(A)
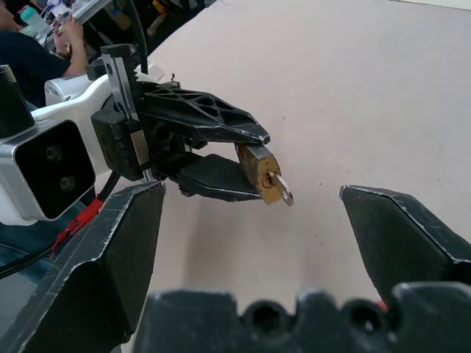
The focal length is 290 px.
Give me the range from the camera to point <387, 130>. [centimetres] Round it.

22 cm.

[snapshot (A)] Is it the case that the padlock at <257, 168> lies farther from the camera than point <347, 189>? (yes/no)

Yes.

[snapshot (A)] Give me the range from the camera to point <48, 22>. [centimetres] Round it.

123 cm.

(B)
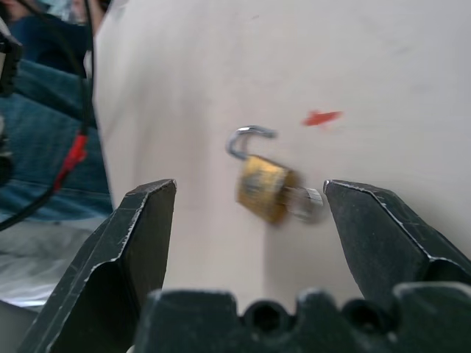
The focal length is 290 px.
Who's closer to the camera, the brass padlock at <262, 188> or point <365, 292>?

Point <365, 292>.

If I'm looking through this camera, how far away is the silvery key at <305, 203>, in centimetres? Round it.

12 cm.

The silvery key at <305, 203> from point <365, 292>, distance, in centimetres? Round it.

4 cm.

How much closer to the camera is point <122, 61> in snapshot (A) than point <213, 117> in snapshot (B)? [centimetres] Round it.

5 cm.

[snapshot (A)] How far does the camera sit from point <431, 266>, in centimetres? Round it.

6 cm.

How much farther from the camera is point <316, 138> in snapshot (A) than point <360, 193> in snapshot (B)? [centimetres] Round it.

17 cm.

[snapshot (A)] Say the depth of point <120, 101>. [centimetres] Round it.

14 cm.

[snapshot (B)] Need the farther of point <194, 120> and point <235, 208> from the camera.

Point <194, 120>.

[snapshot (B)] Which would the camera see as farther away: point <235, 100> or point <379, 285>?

Point <235, 100>.

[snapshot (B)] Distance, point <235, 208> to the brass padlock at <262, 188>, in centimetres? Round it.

3 cm.

